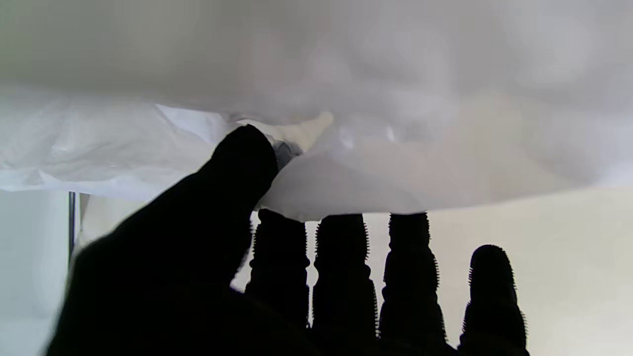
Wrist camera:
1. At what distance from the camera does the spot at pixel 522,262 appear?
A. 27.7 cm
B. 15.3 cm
A.
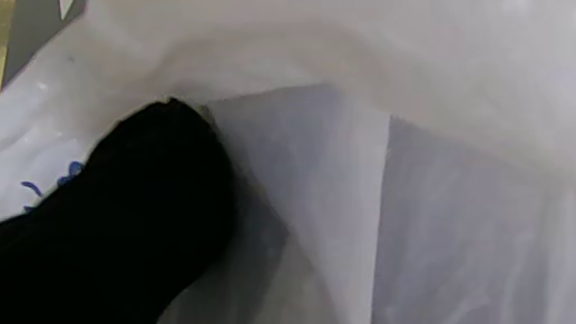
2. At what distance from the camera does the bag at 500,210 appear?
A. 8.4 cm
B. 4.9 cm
A.
